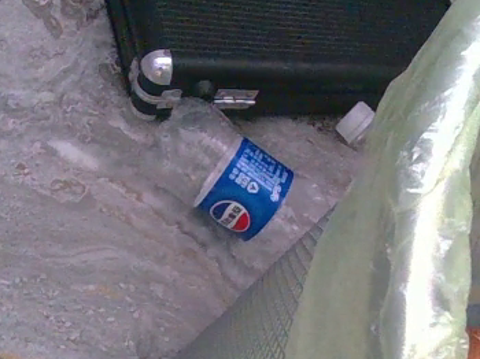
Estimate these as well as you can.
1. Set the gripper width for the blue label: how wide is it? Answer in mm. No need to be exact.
40 mm
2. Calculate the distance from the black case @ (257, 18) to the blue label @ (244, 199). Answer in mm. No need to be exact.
134 mm
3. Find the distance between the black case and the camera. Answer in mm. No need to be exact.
370 mm
